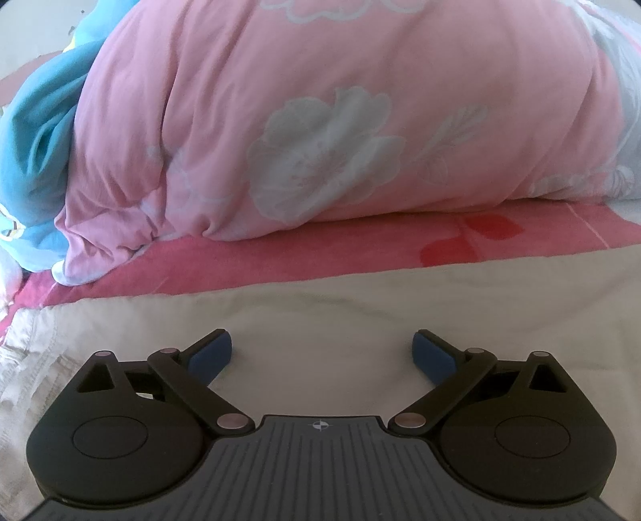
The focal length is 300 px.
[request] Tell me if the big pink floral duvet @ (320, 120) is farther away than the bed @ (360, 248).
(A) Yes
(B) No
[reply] (B)
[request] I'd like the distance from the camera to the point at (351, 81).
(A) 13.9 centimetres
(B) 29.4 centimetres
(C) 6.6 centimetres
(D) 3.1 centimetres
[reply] (A)
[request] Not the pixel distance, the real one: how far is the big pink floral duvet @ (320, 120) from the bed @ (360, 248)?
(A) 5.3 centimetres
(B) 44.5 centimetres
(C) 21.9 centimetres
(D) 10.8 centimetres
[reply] (D)
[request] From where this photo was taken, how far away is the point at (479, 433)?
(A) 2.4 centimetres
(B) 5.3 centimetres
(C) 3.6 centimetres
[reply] (B)
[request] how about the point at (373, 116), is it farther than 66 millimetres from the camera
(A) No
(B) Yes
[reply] (B)
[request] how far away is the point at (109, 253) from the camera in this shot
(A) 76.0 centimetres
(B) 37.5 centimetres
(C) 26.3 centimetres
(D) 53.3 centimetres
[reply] (C)
